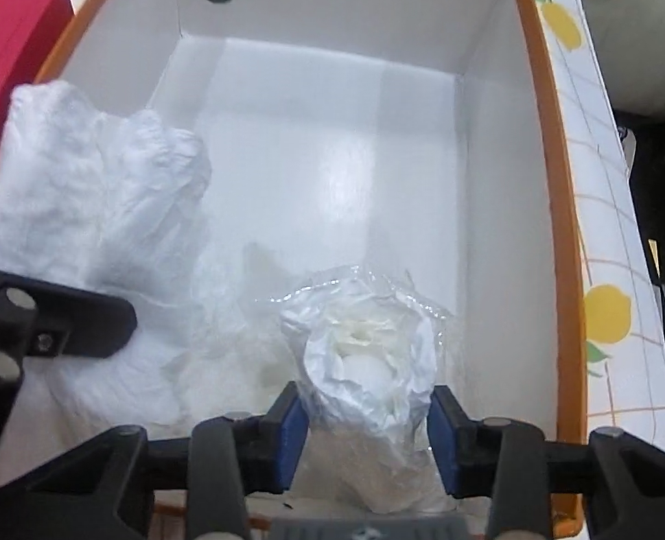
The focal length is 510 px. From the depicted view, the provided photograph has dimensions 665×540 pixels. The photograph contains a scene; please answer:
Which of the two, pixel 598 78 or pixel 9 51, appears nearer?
pixel 9 51

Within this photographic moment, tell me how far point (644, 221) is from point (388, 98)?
610 millimetres

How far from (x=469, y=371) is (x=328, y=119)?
176mm

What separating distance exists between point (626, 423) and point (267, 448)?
259 millimetres

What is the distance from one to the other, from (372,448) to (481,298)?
148 millimetres

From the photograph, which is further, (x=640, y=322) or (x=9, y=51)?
(x=640, y=322)

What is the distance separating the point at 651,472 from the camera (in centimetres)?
6.9

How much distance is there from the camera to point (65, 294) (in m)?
0.112

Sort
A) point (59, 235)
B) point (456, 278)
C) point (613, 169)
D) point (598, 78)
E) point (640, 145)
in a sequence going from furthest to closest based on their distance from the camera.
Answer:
point (640, 145)
point (598, 78)
point (613, 169)
point (456, 278)
point (59, 235)

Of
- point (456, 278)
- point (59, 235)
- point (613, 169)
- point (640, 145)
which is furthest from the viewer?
point (640, 145)

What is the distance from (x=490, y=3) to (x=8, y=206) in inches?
11.20

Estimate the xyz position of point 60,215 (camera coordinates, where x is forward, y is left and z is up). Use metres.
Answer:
(0.120, 0.071, 0.014)

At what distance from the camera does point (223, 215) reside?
284mm

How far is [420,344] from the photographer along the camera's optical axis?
0.137 meters

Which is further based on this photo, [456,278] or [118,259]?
[456,278]

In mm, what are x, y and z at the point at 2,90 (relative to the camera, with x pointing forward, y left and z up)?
(168, 135, 72)

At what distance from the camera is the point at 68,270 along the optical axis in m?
0.121

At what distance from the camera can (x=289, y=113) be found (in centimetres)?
31.5

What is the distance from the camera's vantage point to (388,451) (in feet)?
0.407

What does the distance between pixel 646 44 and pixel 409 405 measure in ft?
2.346

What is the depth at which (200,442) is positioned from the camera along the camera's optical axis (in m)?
0.087

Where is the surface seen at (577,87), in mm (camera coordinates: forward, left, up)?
(380, -205, 156)

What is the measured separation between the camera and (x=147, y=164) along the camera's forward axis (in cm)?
13.3
